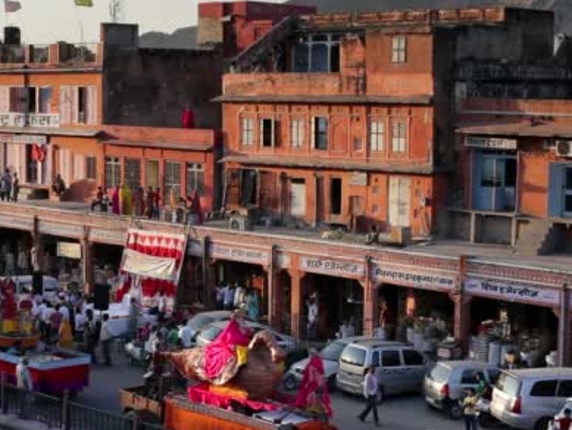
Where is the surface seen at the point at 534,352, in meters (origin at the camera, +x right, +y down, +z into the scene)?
(6.53, 3.62, 35.80)

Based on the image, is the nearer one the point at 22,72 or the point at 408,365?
the point at 408,365

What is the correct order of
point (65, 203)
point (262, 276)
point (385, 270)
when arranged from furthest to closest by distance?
point (65, 203)
point (262, 276)
point (385, 270)

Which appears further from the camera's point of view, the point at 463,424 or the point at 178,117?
the point at 178,117

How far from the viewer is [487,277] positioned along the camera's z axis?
118 feet

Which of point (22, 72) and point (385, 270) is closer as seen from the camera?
point (385, 270)

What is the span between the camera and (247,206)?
4718 cm

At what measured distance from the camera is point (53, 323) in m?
38.2

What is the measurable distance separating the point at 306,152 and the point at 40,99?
16.0 m

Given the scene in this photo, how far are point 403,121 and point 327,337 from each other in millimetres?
7207

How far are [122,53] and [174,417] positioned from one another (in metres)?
29.7

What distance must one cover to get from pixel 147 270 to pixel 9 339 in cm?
1348

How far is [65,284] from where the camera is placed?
49385mm

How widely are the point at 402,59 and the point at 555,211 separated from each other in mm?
7082

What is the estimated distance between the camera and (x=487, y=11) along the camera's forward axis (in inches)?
1891

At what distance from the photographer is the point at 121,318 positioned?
39798 mm

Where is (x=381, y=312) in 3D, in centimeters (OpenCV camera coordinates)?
(280, 286, 3971)

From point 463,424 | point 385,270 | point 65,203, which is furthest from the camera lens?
point 65,203

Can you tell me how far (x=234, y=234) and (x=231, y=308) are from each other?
243 centimetres

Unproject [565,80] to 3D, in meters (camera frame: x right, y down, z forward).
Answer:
(9.36, -4.51, 45.79)

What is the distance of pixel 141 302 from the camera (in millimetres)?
45897

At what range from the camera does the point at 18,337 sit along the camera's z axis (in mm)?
33088

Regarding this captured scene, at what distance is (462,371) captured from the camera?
3166 centimetres
